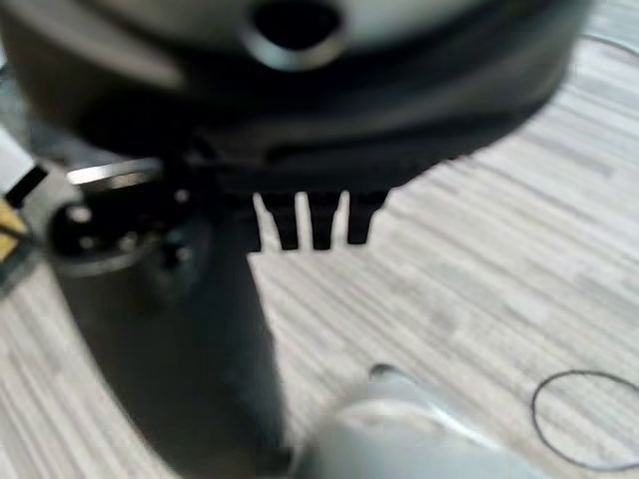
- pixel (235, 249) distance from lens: 7.3 cm
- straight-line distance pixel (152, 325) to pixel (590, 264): 78.7 cm
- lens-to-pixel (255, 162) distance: 6.0 cm
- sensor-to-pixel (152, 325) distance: 6.1 cm
